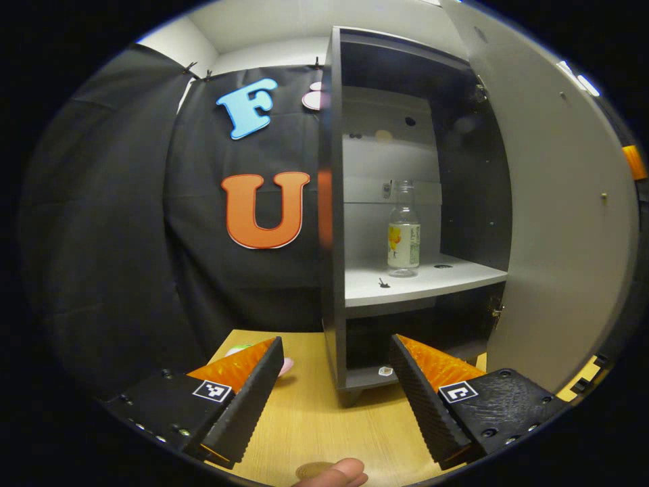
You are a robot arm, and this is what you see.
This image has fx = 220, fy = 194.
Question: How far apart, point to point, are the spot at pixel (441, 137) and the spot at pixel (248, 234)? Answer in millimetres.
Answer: roughly 698 millimetres

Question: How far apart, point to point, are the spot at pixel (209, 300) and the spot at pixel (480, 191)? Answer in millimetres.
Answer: roughly 948 millimetres

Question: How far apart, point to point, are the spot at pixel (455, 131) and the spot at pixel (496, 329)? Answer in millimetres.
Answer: roughly 540 millimetres

